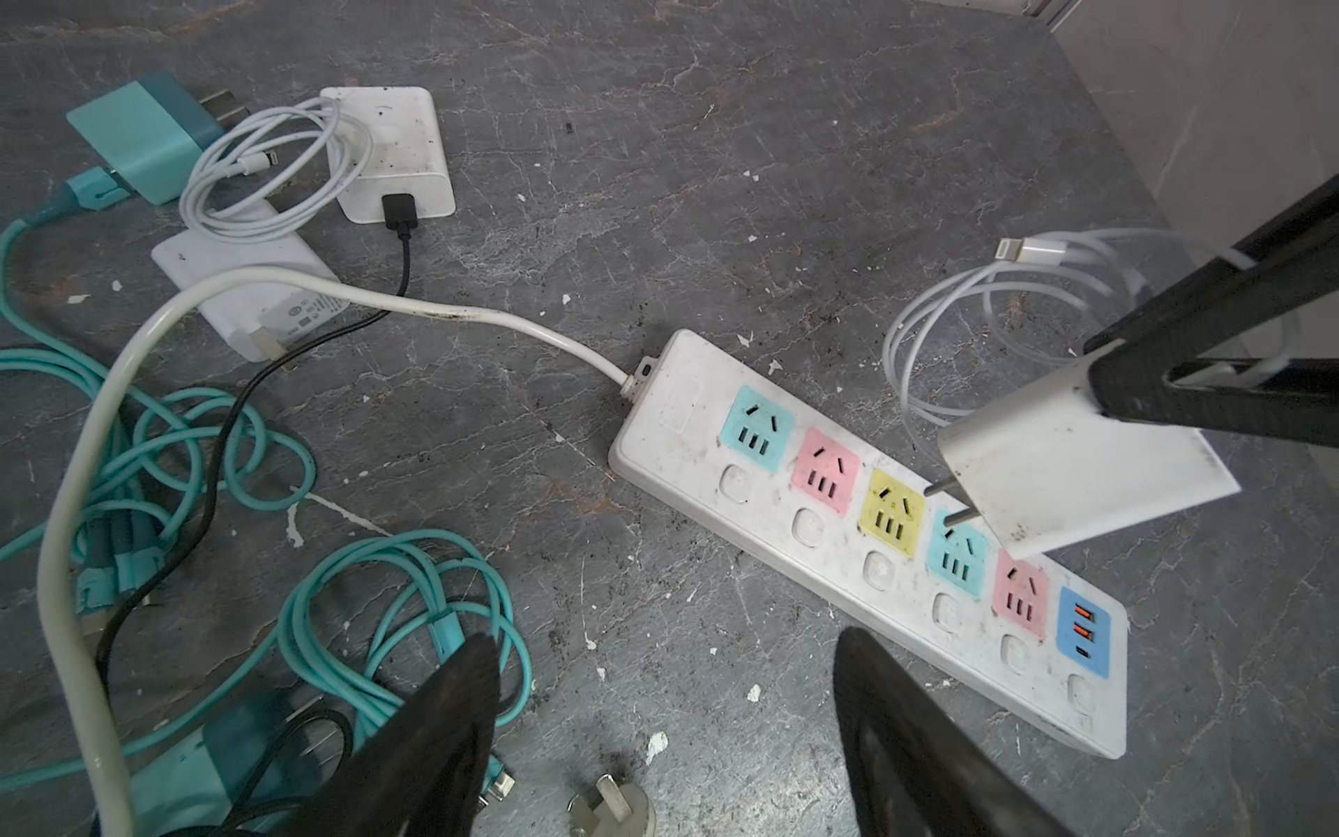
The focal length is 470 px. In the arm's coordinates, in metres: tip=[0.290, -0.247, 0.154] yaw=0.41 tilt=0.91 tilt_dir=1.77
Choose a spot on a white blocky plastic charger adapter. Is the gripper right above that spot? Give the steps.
White blocky plastic charger adapter: pixel (258, 315)
Going straight down, the gripper lands at: (592, 638)
Gap right in the picture ≈ -0.155 m
Gap up in the picture ≈ 0.123 m
Picture right, in the arm's axes = (cos(yaw), sin(yaw)) = (cos(0.41), sin(0.41)) = (0.917, 0.399)
Picture up, in the arm's axes = (-sin(yaw), cos(yaw)) = (-0.399, 0.917)
Move = gap right × picture right + gap up × picture up = -0.155 × (0.917, 0.399) + 0.123 × (-0.399, 0.917) = (-0.191, 0.051) m
Target = tip + move = (0.290, -0.247) + (-0.191, 0.051) = (0.099, -0.196) m
Length of the move = √((-0.191)² + 0.051²) = 0.198 m
Lined up (within 0.02 m)? 0.198 ≥ 0.02, so no
